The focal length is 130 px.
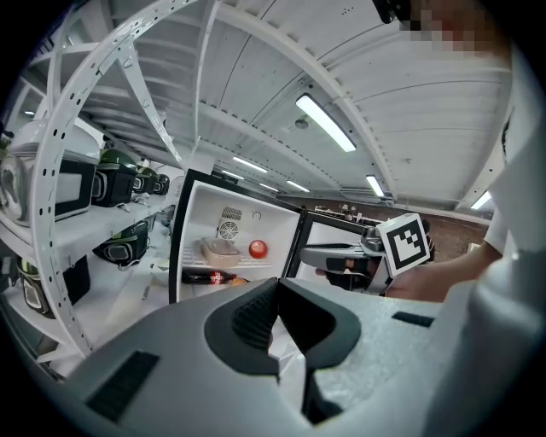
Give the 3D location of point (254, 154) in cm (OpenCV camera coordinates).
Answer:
(-61.4, -193.2, 375.8)

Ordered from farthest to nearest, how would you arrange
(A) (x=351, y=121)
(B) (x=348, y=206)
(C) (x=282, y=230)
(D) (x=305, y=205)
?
(D) (x=305, y=205) → (B) (x=348, y=206) → (A) (x=351, y=121) → (C) (x=282, y=230)

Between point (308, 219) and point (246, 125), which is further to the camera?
point (246, 125)

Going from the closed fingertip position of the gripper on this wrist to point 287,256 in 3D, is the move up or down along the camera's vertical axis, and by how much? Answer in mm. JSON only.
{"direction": "down", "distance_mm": 108}

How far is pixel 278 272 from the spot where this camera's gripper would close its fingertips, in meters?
0.439

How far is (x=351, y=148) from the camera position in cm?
168.4

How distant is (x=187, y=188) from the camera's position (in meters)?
0.264

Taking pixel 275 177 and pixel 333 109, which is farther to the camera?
pixel 275 177

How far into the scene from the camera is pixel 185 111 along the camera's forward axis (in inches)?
31.76

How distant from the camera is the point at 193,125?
1.022 metres

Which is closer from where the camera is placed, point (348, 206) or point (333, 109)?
point (333, 109)

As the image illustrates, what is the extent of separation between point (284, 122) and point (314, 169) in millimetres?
1868

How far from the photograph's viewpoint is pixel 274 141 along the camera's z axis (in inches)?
110.88

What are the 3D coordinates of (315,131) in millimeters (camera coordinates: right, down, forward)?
(763, -1592, 2095)

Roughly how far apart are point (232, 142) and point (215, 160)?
132.2 cm

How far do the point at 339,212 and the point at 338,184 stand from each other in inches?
38.98

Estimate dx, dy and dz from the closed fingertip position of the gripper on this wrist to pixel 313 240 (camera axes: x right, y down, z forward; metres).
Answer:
(0.129, 0.032, 0.327)

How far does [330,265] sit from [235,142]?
4.050 meters

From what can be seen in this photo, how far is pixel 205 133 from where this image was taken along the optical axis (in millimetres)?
3086

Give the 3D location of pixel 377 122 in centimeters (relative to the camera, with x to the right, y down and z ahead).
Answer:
(148.3, -134.8, 130.6)

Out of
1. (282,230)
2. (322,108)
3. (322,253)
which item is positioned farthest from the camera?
(322,108)

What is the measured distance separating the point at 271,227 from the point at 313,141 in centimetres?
260.4

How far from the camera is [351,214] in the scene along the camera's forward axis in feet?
13.703

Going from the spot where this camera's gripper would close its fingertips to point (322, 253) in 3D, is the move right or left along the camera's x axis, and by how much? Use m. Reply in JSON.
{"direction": "right", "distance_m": 0.060}

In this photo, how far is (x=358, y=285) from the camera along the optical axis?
0.169 metres

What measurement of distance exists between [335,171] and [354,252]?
13.040 feet

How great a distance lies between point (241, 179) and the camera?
4350 mm
